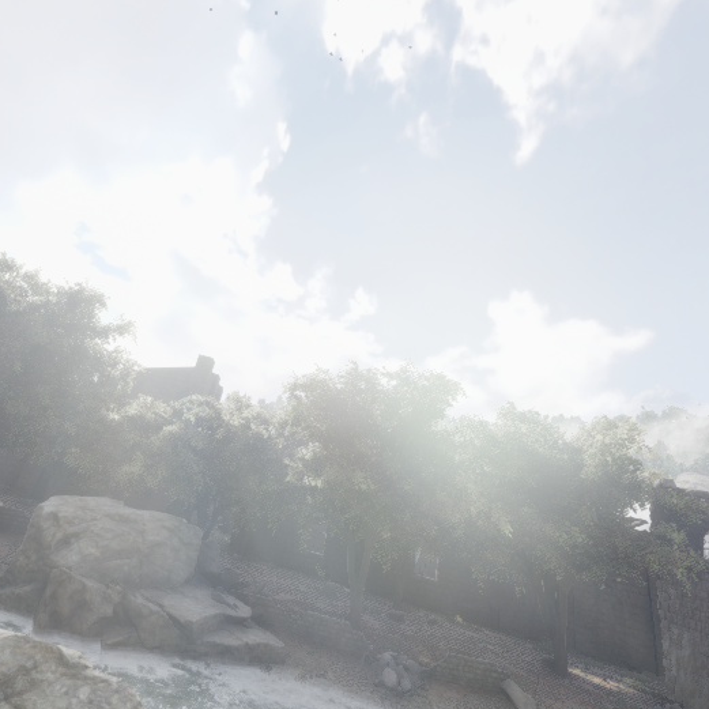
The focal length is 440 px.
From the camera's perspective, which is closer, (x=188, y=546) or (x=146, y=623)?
(x=146, y=623)

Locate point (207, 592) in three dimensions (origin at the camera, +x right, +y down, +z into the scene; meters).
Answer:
(-5.80, 9.34, 17.74)

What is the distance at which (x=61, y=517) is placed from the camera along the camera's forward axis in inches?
596

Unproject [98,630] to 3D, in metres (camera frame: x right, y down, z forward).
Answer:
(-7.76, 8.34, 13.70)

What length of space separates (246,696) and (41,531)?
843 centimetres

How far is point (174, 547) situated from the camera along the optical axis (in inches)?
710

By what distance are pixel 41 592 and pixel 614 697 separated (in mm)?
22541

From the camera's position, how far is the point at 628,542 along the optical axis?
2021cm

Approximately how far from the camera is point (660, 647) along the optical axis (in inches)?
1159

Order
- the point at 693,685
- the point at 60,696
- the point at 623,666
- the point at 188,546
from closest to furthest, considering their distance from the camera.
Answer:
the point at 60,696, the point at 188,546, the point at 693,685, the point at 623,666

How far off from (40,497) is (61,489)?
4.83ft

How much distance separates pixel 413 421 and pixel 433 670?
9.28 meters

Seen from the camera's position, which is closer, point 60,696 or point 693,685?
point 60,696

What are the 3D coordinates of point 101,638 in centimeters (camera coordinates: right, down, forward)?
(-770, 862, 1375)

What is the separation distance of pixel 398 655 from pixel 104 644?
11.1 metres

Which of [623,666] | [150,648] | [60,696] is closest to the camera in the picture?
[60,696]

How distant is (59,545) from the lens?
14.8 m

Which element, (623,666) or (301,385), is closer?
(301,385)

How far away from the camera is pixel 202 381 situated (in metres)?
37.6

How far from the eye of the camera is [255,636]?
52.6 feet

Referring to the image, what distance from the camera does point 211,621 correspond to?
1557 cm

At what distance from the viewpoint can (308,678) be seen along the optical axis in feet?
51.4

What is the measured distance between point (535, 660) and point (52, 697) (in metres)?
22.8
